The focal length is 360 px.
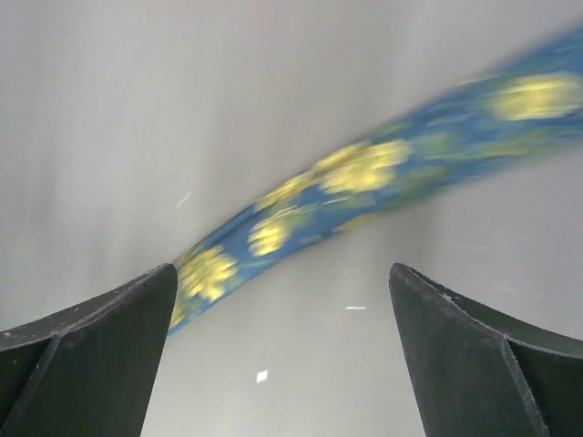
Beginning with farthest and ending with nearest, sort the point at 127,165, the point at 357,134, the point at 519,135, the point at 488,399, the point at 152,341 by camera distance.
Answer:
the point at 127,165 → the point at 357,134 → the point at 519,135 → the point at 152,341 → the point at 488,399

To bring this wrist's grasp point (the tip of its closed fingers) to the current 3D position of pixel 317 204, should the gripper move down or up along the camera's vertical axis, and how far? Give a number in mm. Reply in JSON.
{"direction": "up", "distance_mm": 31}

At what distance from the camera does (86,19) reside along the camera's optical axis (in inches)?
11.36

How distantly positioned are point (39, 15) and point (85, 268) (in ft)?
0.734

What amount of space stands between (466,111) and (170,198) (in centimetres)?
20.9

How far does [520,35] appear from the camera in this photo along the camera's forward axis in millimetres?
186

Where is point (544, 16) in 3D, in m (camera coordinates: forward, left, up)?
(0.182, -0.130, 0.106)

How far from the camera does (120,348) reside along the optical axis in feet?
0.323

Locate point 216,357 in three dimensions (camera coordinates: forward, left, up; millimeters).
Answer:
(272, 57, -104)

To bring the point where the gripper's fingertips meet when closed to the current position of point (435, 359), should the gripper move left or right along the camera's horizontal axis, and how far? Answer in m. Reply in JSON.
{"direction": "right", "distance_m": 0.046}

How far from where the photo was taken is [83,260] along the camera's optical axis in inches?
12.34

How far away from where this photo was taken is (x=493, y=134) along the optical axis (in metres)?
0.184

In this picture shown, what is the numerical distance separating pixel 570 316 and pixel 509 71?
0.439ft

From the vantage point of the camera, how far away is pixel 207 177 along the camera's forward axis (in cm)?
26.1

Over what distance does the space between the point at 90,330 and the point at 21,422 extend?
22 millimetres

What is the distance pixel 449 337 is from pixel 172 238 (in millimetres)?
227

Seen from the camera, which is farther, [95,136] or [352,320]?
[95,136]

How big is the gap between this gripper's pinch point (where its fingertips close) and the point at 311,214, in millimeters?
76

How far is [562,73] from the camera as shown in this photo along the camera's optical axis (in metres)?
0.171

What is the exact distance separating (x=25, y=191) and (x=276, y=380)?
0.291 metres

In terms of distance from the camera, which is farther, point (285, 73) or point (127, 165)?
point (127, 165)

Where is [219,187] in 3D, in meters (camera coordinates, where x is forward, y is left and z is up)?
(0.258, 0.052, 0.025)

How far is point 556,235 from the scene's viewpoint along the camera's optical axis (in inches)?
7.39

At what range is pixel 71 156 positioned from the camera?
1.011 ft

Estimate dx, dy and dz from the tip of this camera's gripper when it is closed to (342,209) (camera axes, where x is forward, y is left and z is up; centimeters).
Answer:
(6.4, -3.4, 2.7)

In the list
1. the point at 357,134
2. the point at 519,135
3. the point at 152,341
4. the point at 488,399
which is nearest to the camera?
the point at 488,399

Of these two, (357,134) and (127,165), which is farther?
(127,165)
